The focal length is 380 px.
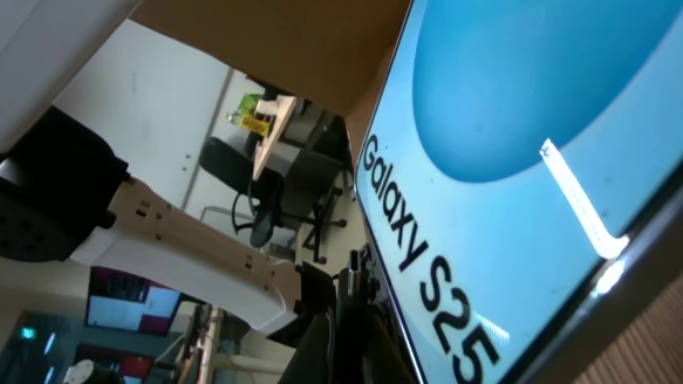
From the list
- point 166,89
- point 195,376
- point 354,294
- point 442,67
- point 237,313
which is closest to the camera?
point 442,67

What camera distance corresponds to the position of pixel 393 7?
71.8 centimetres

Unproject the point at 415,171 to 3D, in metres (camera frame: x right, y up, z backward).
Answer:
(0.013, 0.004, -0.065)

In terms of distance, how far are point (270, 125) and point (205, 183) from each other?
0.91 meters

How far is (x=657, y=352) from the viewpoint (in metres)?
0.23

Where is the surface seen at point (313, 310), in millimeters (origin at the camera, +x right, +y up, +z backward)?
(-29, -123, -393)

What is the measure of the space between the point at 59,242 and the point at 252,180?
6.623 ft

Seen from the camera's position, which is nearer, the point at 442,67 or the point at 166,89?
the point at 442,67

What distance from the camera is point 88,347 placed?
1660 millimetres

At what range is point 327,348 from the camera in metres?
0.07

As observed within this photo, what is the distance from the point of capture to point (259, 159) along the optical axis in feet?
6.89

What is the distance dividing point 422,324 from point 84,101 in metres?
2.74

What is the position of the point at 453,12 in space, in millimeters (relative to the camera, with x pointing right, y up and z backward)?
(18, 29, -61)

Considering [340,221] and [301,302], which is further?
[340,221]

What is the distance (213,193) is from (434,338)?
2829 mm

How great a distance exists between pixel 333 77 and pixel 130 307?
1.33 meters

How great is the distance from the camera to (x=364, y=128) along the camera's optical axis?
2.492 ft

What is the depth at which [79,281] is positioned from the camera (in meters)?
2.77

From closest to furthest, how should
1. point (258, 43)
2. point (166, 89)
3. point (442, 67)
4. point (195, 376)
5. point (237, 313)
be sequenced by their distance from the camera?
point (442, 67) < point (237, 313) < point (258, 43) < point (195, 376) < point (166, 89)

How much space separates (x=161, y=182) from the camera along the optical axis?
2.62 metres

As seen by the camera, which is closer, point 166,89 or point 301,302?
point 301,302

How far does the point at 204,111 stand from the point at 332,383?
8.358 ft

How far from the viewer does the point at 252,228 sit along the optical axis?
8.642ft
